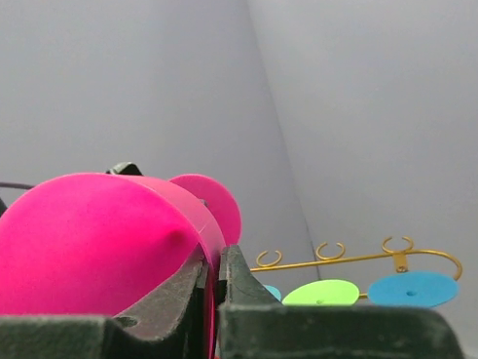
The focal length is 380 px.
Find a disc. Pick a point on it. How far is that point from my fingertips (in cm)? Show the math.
Where the fingertips would meet: at (226, 248), depth ≈ 14.9 cm
Disc: at (426, 290), depth ≈ 33.2 cm
Ahead = object depth - fingertip depth = 33.2 - 14.9 = 18.3 cm
Right of the fingertips ≈ 17.1 cm
Down from the fingertips ≈ 5.7 cm
Distance = √(ahead² + right² + down²) = √(18.3² + 17.1² + 5.7²) = 25.7 cm
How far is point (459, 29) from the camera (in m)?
0.525
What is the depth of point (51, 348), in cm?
3.2
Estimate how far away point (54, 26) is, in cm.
64.9
